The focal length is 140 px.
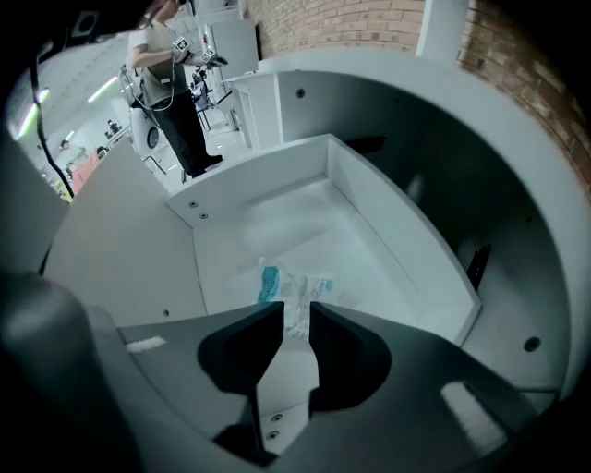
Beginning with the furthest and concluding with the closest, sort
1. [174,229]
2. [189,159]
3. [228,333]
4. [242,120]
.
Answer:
[242,120], [189,159], [174,229], [228,333]

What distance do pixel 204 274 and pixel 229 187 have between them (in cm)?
14.2

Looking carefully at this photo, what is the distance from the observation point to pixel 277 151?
19.2 cm

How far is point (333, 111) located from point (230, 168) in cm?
20.1

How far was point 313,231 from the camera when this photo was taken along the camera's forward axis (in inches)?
8.57

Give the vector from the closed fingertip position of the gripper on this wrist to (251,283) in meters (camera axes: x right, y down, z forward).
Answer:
(-0.058, 0.015, 0.077)

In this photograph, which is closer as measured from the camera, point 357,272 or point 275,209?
point 357,272

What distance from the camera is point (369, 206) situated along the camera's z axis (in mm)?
205

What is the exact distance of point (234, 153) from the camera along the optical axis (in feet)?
4.474

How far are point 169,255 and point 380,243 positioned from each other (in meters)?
0.307

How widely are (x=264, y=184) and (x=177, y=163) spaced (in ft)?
6.602

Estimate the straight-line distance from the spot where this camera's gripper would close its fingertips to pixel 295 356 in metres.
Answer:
0.103

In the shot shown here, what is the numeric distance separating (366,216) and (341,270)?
0.102 metres

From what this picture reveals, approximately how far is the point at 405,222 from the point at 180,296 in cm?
29.9

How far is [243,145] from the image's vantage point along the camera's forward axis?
4.729ft

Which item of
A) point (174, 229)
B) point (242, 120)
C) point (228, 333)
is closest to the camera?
point (228, 333)

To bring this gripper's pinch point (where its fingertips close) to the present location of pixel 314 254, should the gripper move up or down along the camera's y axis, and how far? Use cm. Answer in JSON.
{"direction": "up", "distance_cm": 2.4}

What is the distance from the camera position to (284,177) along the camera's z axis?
239 millimetres

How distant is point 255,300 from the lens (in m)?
0.173

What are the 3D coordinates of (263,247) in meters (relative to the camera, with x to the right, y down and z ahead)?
(-0.052, 0.019, 0.206)

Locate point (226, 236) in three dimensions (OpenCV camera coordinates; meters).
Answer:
(-0.116, 0.004, 0.212)

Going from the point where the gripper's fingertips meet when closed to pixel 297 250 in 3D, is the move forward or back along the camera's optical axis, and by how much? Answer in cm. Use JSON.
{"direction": "forward", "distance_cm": 9.8}

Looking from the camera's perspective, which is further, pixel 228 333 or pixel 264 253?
pixel 264 253

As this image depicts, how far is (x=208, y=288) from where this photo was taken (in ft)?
0.582

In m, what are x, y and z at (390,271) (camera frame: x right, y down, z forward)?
(0.140, 0.056, 0.186)

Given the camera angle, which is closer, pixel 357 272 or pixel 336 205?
pixel 357 272

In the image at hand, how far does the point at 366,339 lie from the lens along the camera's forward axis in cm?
5.1
